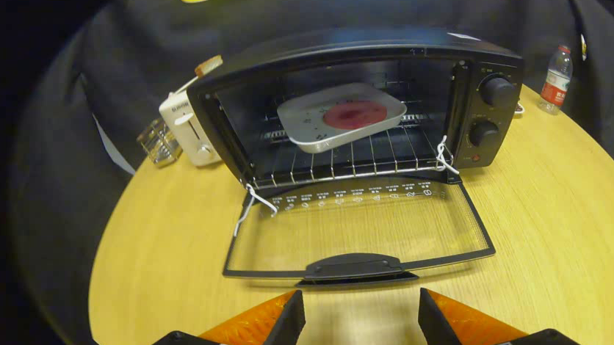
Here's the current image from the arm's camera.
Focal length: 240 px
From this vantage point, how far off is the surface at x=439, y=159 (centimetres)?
Roughly 23.2 cm
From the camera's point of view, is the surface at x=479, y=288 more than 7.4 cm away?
Yes
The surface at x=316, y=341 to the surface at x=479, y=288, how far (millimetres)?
Roughly 168 mm
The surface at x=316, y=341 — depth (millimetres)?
Roughly 164 mm
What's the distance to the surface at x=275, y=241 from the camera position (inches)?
Roughly 10.8 in
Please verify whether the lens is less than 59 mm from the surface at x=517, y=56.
No
